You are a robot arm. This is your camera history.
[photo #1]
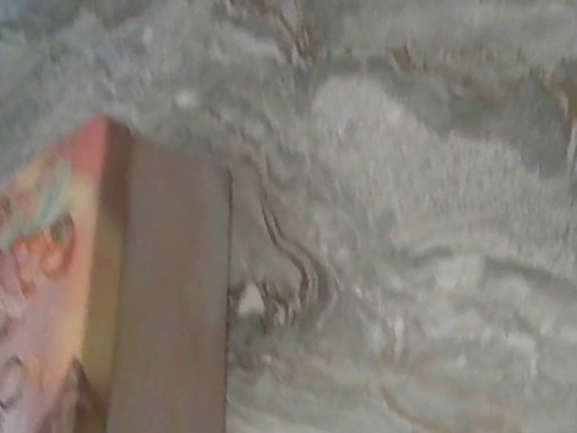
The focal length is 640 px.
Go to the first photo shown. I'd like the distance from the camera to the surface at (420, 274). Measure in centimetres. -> 27.8 centimetres
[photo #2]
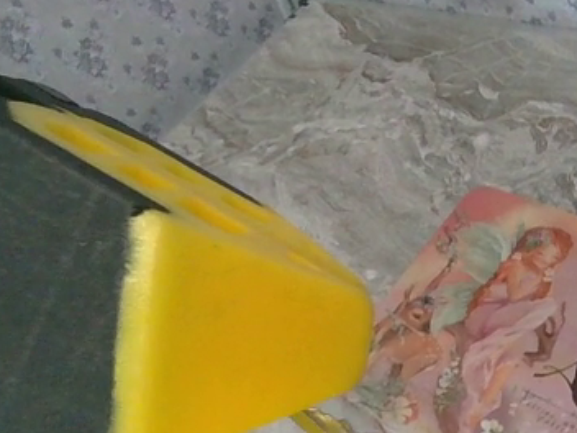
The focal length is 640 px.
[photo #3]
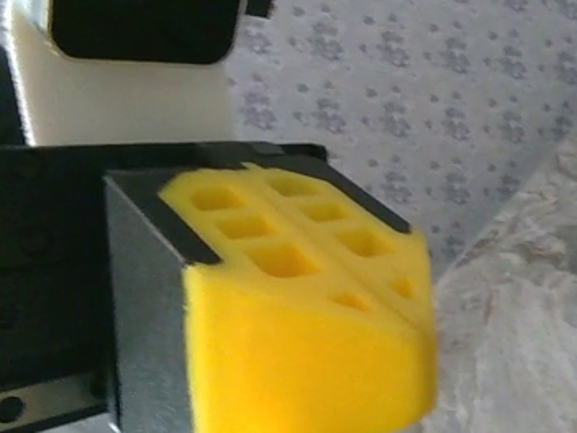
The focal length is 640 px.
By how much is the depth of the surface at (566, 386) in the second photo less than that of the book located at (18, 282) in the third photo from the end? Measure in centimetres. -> 4.8 centimetres
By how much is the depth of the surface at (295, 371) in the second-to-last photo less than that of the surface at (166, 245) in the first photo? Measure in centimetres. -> 26.0 centimetres
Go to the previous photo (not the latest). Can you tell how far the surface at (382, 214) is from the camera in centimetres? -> 57.2 centimetres
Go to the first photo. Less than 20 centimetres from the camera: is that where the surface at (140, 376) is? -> no
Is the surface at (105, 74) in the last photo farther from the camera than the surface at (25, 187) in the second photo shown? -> yes
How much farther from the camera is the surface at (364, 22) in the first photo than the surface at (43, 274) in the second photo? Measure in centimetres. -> 27.7 centimetres
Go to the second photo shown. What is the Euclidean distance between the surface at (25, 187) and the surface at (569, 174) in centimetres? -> 51.6 centimetres
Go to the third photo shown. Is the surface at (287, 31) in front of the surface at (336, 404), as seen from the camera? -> no
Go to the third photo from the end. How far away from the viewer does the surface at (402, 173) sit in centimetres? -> 30.3 centimetres
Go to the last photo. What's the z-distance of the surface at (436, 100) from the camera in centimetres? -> 78.6 centimetres
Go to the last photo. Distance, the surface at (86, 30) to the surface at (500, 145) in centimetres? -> 76.3 centimetres
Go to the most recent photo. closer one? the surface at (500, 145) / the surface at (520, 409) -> the surface at (520, 409)
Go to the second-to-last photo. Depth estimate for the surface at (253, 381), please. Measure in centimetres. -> 8.7 centimetres
